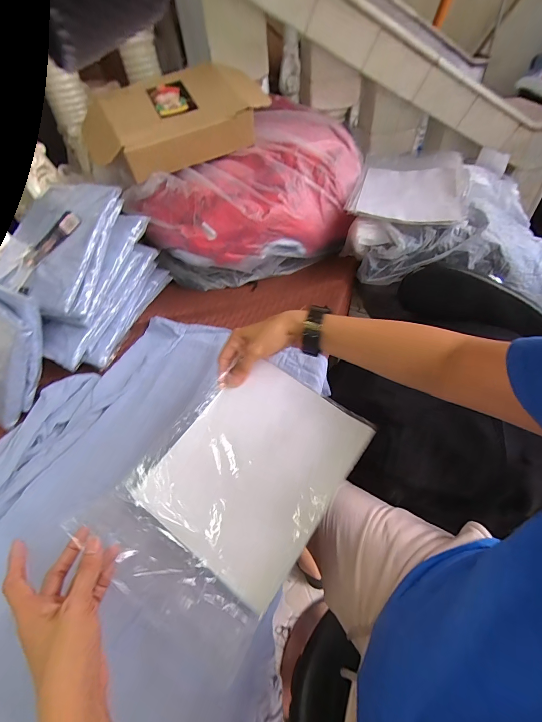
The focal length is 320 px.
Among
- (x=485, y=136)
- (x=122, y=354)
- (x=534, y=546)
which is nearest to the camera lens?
(x=534, y=546)

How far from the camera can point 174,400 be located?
0.593 metres

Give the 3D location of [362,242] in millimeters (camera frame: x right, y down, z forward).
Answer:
(194, -252, 684)

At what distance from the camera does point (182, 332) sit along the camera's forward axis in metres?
0.695

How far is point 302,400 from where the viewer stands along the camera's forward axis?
18.10 inches

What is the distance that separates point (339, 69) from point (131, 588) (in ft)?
3.517

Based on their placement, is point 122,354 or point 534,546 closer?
point 534,546

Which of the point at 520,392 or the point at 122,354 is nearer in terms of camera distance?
the point at 520,392

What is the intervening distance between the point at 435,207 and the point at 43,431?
872 millimetres

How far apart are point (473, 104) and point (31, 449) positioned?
3.893ft

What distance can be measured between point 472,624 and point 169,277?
0.763 m

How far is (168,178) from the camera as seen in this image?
65.7 cm

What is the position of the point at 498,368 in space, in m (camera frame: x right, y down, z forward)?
(0.229, 0.008, 0.324)

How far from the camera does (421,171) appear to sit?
80.8 cm

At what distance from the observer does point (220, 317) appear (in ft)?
2.408

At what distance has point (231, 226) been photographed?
24.74 inches

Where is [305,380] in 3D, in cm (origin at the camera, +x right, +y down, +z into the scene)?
(6.5, 3.7, 60.2)

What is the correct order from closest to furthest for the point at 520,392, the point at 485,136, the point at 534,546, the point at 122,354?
the point at 534,546
the point at 520,392
the point at 122,354
the point at 485,136

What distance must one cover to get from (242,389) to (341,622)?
38.8 cm

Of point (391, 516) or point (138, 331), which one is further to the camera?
point (138, 331)

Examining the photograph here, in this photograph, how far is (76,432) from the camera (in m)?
0.543

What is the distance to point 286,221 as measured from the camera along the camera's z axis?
2.163 ft

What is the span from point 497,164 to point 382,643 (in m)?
1.125
